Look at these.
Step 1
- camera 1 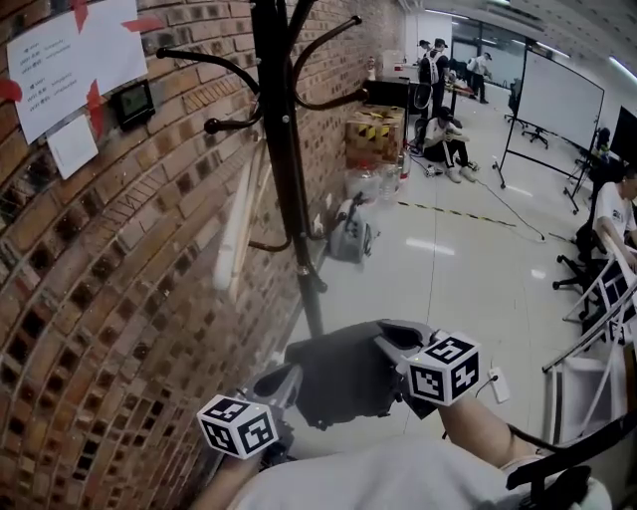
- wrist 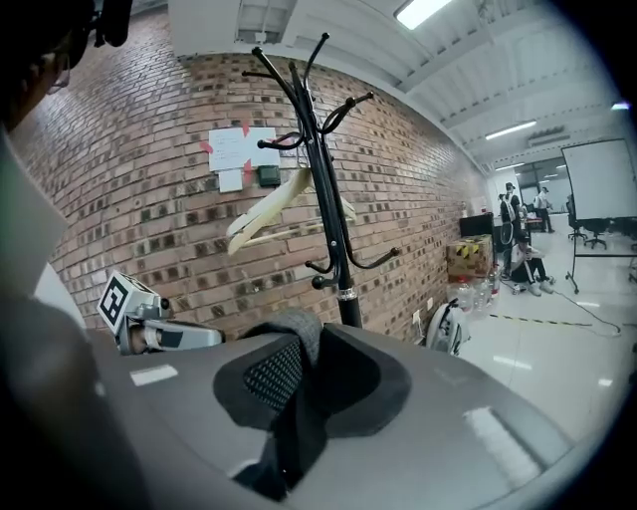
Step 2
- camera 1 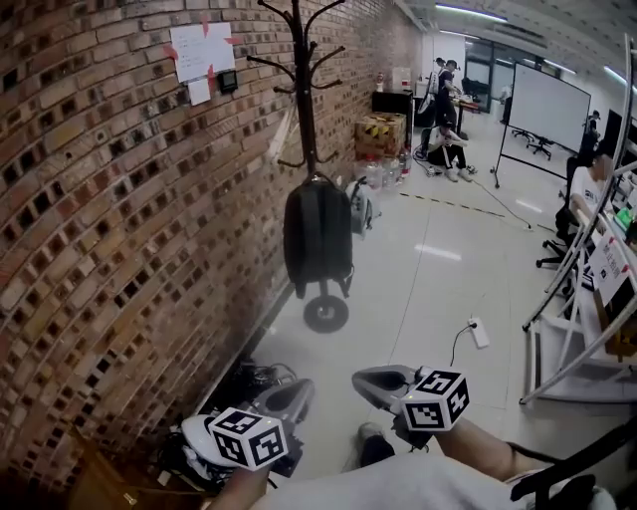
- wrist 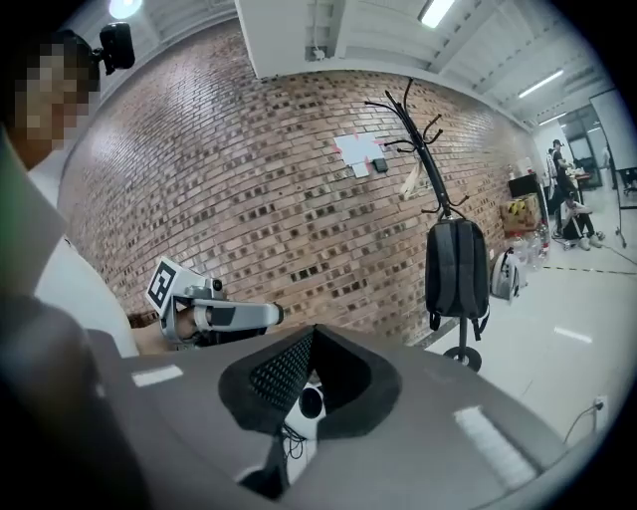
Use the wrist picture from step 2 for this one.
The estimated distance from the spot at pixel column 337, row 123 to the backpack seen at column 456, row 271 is 111.1 cm.
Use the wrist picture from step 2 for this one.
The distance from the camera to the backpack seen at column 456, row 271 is 50.0 cm.
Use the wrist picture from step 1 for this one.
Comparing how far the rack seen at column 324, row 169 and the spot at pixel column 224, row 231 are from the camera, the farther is the spot at pixel column 224, row 231.
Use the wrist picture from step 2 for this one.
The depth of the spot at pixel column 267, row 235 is 82.3 cm.
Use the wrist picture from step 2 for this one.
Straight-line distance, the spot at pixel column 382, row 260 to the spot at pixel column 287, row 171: 79.2 cm.
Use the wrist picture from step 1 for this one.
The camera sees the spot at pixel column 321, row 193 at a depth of 32.3 cm.
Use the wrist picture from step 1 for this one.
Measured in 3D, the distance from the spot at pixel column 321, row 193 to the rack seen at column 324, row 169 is 5.6 cm.
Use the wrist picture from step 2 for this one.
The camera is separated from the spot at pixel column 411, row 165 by 90.0 cm.
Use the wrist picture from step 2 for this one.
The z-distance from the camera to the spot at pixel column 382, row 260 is 90.2 cm.
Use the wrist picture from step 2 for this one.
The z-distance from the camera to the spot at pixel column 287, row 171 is 82.0 cm.
